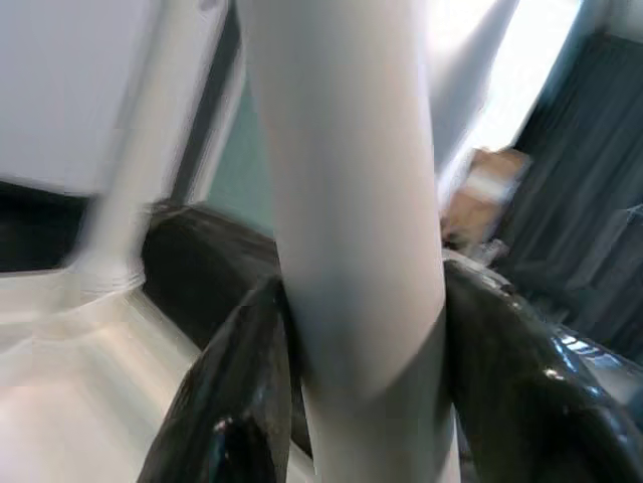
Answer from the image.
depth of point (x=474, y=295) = 74mm
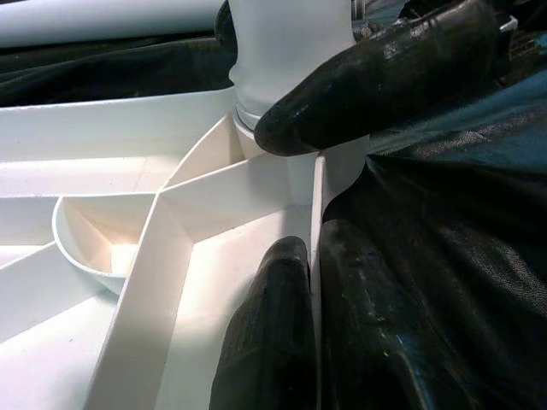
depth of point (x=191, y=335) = 125mm
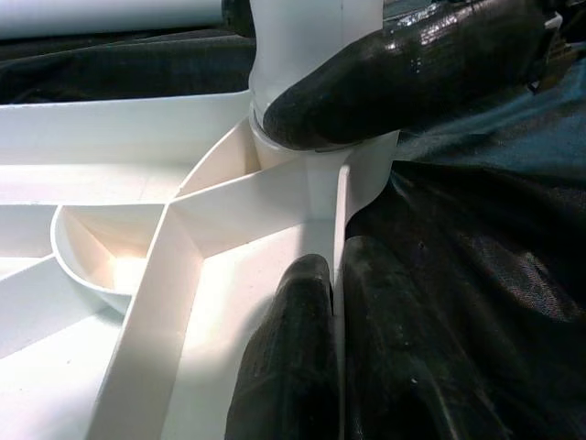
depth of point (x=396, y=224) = 126mm
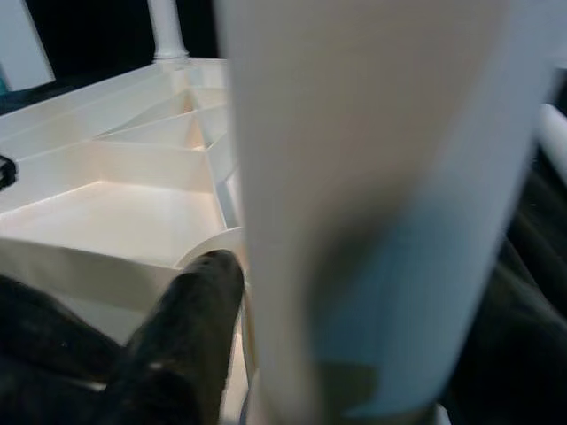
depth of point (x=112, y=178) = 281mm
